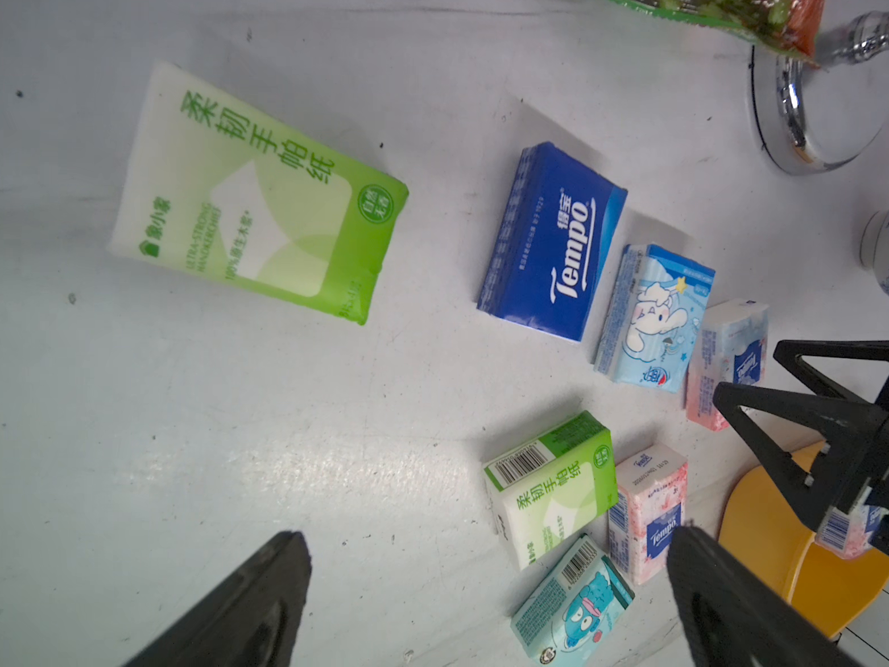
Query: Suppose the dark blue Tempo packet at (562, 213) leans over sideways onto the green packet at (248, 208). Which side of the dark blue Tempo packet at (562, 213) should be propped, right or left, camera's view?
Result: left
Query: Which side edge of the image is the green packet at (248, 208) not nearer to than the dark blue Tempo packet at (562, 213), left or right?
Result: right
